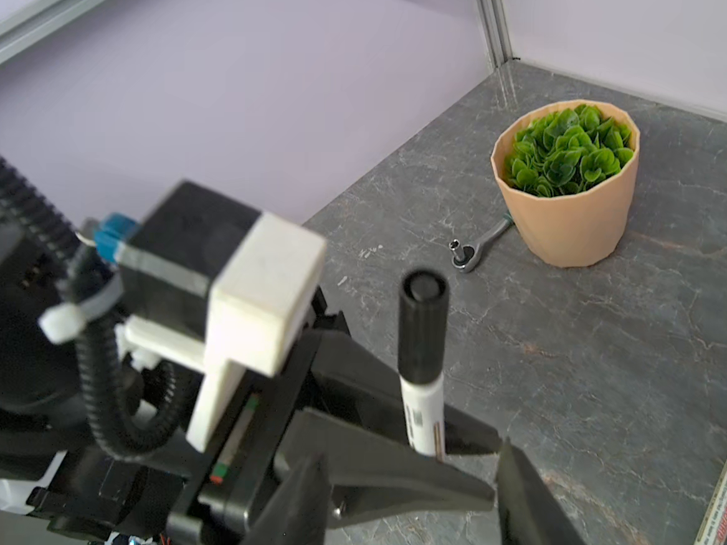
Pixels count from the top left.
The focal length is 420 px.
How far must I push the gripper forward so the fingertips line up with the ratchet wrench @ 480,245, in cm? roughly 39.7 centimeters
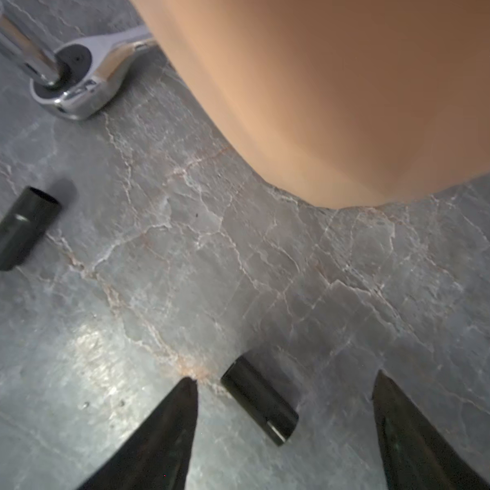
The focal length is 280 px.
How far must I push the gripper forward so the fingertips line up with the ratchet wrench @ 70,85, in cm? roughly 7.2 centimeters
